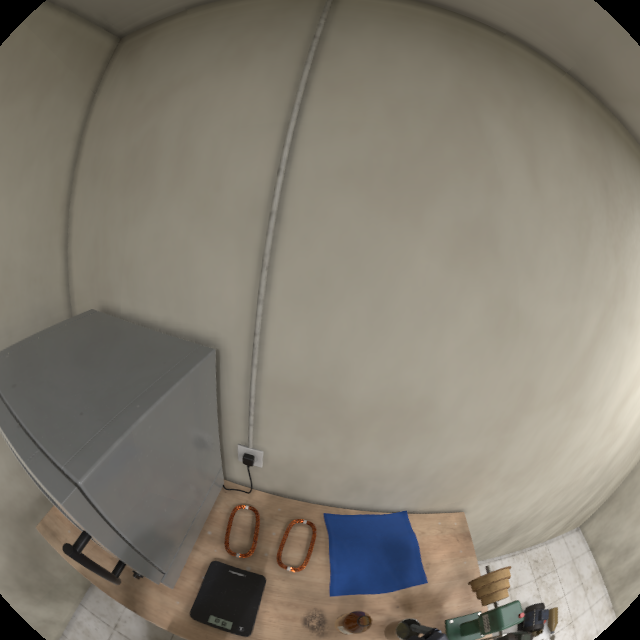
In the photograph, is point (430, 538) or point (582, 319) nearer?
point (582, 319)

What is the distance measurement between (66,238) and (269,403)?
36.51 inches

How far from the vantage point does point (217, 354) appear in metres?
0.599

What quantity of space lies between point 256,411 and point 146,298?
1.420ft

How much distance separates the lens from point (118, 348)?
44.6 centimetres

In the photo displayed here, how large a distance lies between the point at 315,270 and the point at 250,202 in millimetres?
200

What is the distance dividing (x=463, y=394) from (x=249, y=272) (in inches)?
23.42

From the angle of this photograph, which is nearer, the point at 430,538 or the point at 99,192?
the point at 99,192

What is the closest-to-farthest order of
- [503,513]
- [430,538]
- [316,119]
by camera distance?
[316,119]
[430,538]
[503,513]

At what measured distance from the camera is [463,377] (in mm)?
543

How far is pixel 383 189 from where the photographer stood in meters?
0.441

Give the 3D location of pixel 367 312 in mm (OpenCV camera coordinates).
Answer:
(99, -16, 522)

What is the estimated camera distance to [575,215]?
37.2cm

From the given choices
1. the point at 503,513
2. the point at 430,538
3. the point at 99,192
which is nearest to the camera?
the point at 99,192

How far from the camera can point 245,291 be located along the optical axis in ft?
1.767

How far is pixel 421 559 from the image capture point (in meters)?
0.538

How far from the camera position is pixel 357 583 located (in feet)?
1.512

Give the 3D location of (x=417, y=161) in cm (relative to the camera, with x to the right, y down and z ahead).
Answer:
(19.4, -31.6, 41.2)

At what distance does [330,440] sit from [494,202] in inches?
28.15

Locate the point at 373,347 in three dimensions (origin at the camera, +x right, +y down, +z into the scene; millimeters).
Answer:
(117, 60, 545)

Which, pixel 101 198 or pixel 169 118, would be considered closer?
pixel 169 118

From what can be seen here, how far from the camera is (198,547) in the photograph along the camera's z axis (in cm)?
48.7

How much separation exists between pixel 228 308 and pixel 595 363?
1.145 meters
